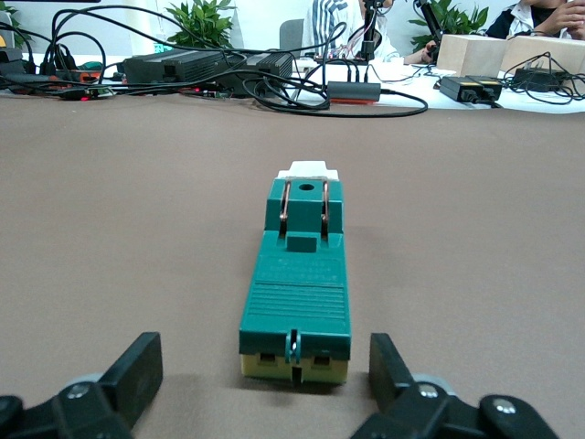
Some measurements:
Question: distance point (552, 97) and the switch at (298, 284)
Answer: About 0.794 meters.

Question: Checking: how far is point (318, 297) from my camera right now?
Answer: About 0.148 meters.

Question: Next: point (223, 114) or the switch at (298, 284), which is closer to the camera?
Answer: The switch at (298, 284).

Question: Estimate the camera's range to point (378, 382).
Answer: About 0.132 meters.

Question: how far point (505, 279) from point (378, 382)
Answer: About 0.121 meters.

